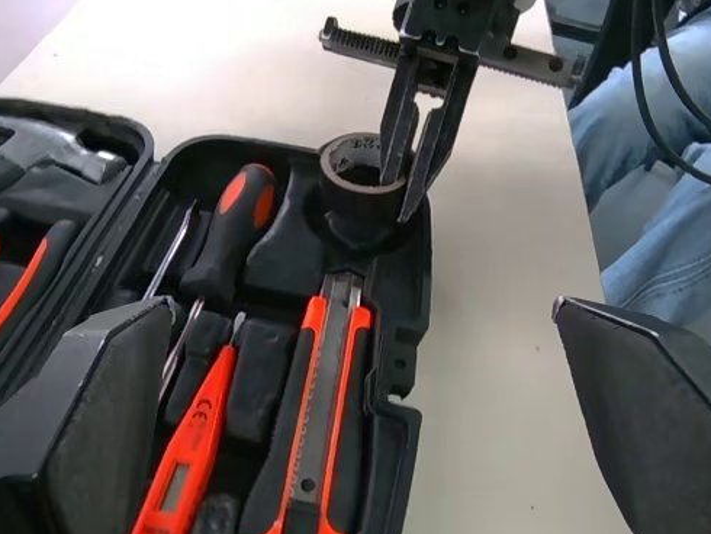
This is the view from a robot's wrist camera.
Out of point (176, 45) and point (382, 196), the one further from the camera is point (176, 45).
Comparing point (566, 304) with point (520, 369), the object at greater depth is point (520, 369).
Straight-line distance, point (449, 375) to point (382, 196): 85 millimetres.
Between point (449, 375) and point (208, 166), the one more in the foreground is point (449, 375).
The 3D distance between point (208, 166) and point (520, 369) comes to 190 millimetres.
